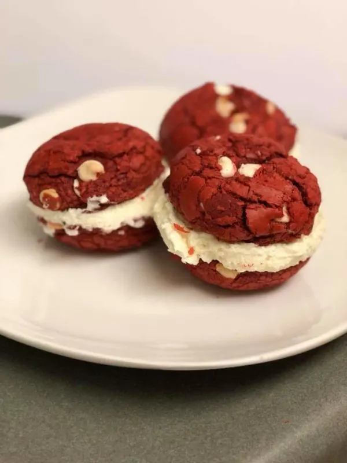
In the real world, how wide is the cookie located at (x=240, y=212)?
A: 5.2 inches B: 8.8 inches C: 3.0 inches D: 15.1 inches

C

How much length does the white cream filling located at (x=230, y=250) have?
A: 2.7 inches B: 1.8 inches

A

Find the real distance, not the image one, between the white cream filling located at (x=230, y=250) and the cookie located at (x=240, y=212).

0.8 inches

